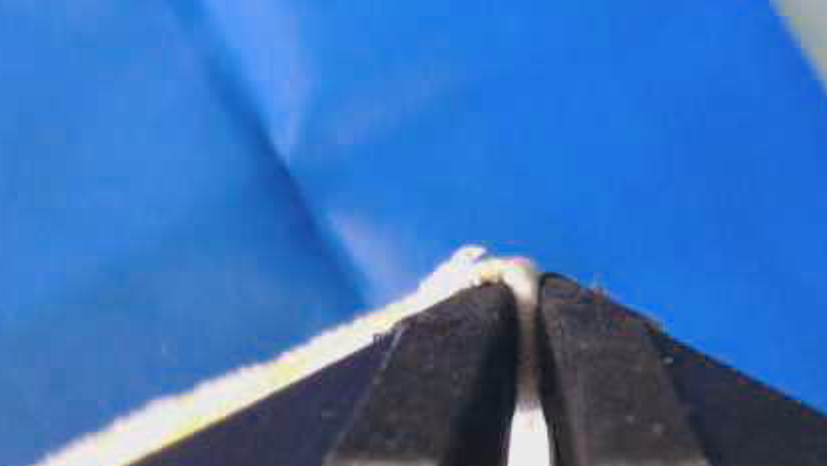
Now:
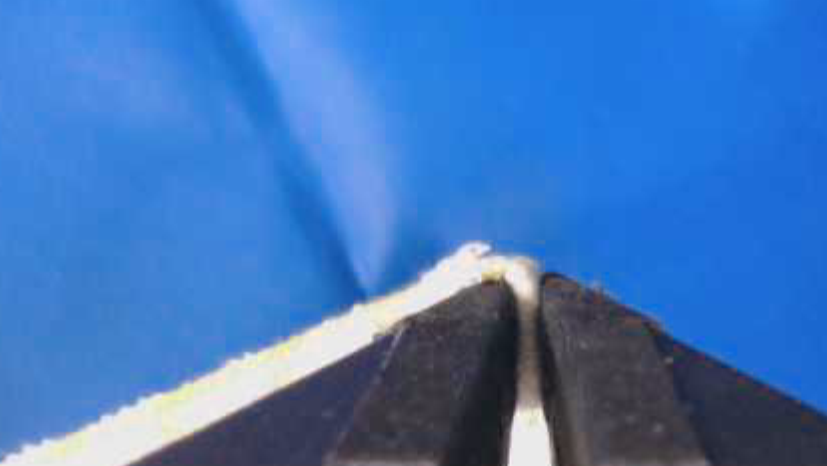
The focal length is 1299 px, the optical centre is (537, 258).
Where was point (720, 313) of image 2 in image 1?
[613, 175]
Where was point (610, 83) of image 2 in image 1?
out of view
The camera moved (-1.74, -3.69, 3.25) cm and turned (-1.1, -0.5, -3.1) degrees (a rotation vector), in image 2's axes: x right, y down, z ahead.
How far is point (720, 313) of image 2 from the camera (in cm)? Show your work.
Same point in image 1: (613, 175)
Lens distortion: small
Corrected for the turn = (613, 175) rotated by (1.1, 0.5, 3.1) degrees = (630, 154)
Disparity in y = 154 − 313 = -159 px
Pixels from centre = 154 − 258 = -104 px
Depth = (focal length × move down − pixels from centre × move ahead) / disparity = (1299 × (-3.69) − (-104) × 3.25) / (-159) = (-4793.31 − (-338)) / (-159) = -4455.31 / (-159) = 28.0 cm
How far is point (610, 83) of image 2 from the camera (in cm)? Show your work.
Same point in image 1: out of view, so can't triangulate
Depth ≈ 29.5 cm
